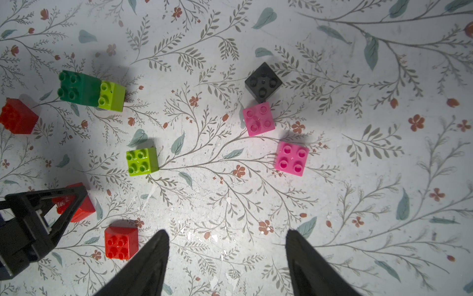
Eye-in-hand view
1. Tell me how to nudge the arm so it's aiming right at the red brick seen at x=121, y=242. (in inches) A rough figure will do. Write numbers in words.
Six inches left; five inches down
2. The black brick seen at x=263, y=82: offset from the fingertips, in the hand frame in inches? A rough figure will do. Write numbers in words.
Two inches right; two inches up; five inches forward
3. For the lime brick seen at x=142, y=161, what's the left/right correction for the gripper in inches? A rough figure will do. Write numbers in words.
Five inches left
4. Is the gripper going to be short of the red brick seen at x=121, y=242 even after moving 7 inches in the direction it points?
No
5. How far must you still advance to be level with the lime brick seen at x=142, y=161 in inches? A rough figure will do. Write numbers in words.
Five inches
